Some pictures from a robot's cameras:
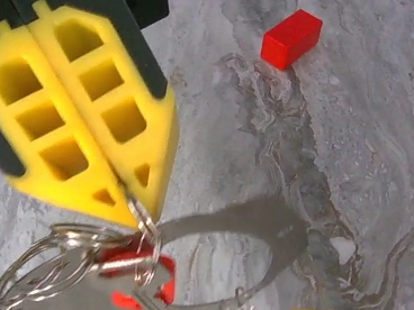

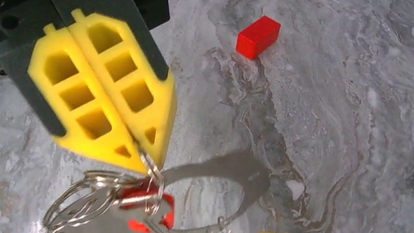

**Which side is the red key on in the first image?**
left

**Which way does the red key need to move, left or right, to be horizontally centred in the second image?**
right

